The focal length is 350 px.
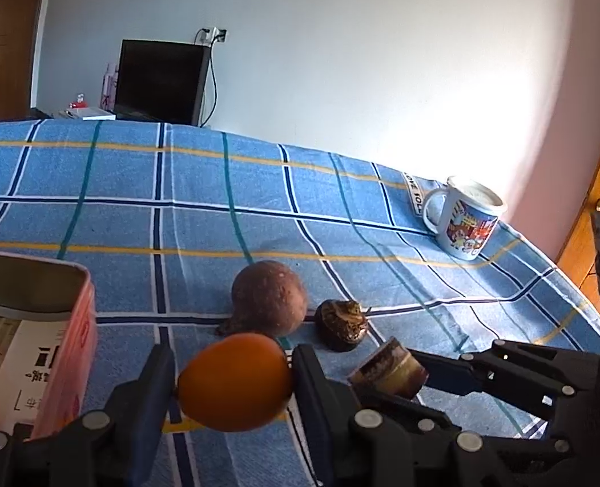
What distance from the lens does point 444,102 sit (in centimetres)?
109.0

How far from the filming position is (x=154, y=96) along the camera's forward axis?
5.264 feet

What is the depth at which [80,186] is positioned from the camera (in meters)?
0.29

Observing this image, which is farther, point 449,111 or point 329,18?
point 329,18

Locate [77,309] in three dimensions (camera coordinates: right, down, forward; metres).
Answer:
(-0.097, 0.029, 0.129)

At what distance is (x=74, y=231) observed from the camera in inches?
9.83

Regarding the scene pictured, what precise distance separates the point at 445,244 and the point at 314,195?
0.700 feet

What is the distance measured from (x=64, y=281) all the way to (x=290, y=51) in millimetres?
1460

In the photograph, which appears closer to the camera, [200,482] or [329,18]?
[200,482]

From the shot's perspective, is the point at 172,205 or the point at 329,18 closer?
the point at 172,205

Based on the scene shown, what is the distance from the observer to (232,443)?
0.14 m

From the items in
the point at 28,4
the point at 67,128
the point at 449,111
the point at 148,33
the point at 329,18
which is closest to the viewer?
the point at 67,128

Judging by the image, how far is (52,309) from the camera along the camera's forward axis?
0.537 ft

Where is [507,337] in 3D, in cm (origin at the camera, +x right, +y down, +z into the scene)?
(23.0, 9.4, 32.1)

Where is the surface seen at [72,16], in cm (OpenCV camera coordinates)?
(-196.3, -221.8, 223.4)

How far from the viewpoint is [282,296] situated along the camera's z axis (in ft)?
0.66

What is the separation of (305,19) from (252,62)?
1.103ft

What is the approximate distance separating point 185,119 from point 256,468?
163.8cm

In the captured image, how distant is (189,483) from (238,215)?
0.27m

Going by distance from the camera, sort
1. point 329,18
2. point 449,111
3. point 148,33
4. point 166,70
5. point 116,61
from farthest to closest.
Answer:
point 116,61
point 148,33
point 166,70
point 329,18
point 449,111

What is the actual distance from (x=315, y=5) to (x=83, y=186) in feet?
4.41

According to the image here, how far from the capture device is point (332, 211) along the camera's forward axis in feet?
1.42

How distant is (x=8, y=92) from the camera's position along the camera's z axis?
267.6 cm
